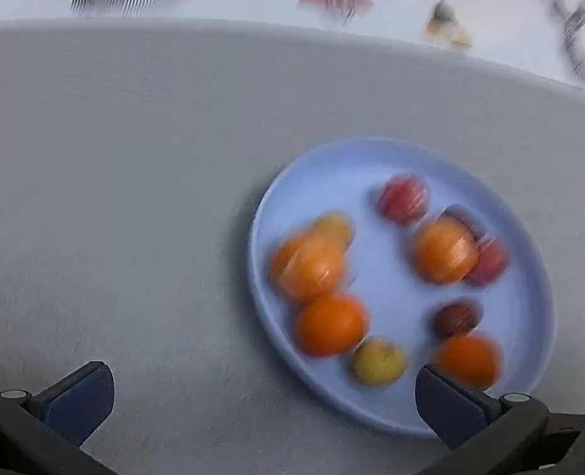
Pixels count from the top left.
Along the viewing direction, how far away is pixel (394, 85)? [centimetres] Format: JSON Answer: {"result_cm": 40.5}
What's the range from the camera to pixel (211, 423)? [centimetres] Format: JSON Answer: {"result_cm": 21.0}
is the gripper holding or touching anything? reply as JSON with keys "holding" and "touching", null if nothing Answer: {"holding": null, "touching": null}
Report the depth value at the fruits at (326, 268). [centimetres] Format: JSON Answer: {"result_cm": 23.5}
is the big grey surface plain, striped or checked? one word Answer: Plain
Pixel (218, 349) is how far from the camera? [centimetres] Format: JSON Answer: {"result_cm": 23.3}
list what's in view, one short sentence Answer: A light blue plate with orange, red, yellowish and dark brown round fruit-like items sits on a grey surface, with two dark gripper fingers at the bottom edge.
